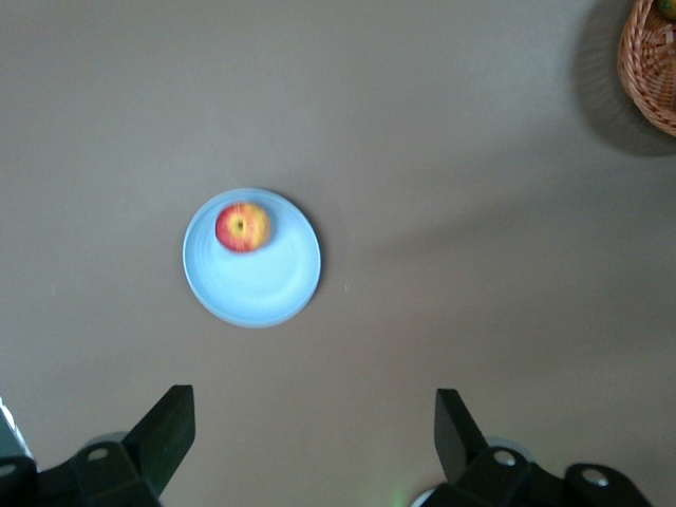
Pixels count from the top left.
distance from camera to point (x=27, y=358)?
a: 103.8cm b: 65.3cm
b

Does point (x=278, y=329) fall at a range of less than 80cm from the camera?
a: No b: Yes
b

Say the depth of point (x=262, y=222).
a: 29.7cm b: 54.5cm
b

